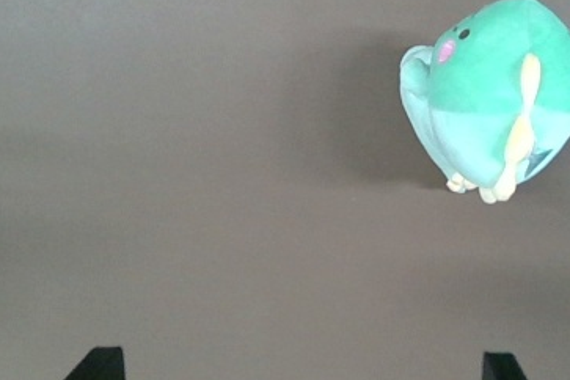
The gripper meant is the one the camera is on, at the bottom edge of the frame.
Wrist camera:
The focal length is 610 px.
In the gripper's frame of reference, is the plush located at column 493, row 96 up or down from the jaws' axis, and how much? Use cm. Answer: Move the gripper 6.5 cm up.
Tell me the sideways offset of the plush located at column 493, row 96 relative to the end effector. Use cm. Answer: Close to 10.2 cm right.
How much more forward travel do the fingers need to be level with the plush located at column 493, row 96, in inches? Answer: 8.7 in ahead.
